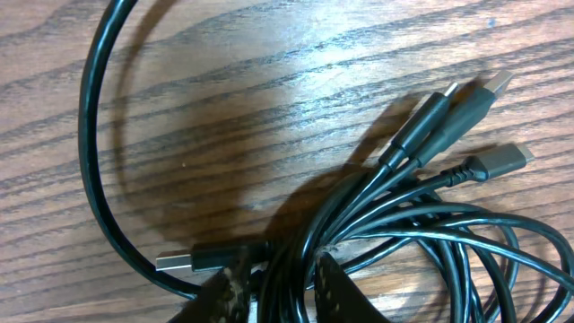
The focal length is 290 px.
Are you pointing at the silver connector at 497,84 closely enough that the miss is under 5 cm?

No.

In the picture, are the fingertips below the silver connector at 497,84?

Yes.

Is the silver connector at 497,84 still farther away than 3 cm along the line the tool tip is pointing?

Yes.

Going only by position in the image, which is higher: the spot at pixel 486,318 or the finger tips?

The finger tips.

